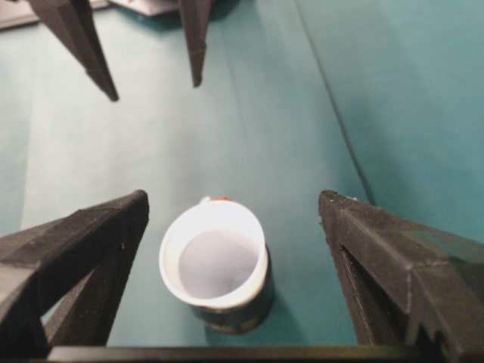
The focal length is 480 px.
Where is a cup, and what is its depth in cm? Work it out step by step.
Pixel: (214, 253)
Endpoints: (177, 218), (268, 309)
Apparent size = sqrt((268 - 177)**2 + (309 - 218)**2) = 129 px
Real size ~ 10.3 cm
Distance from the camera = focal length * real size / apparent size = 480 * 10.3 / 129 = 38.3 cm
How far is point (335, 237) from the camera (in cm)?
11.2
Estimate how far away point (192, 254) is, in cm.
36.8
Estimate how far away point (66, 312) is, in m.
0.091
